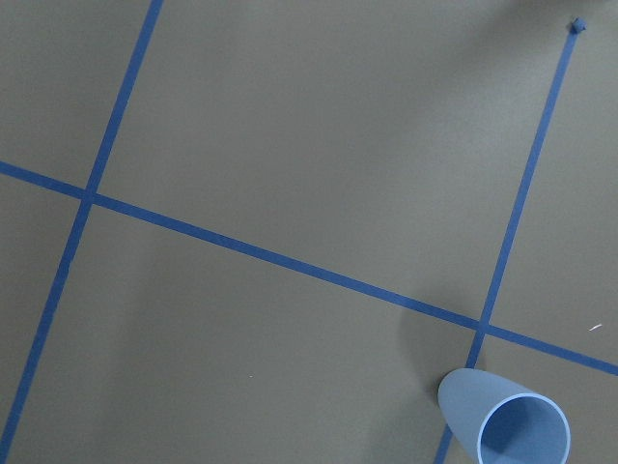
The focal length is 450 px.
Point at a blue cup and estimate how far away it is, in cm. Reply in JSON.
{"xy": [503, 422], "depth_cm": 41.9}
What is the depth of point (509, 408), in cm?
41.9
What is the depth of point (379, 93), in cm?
44.0
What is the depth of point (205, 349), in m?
0.425
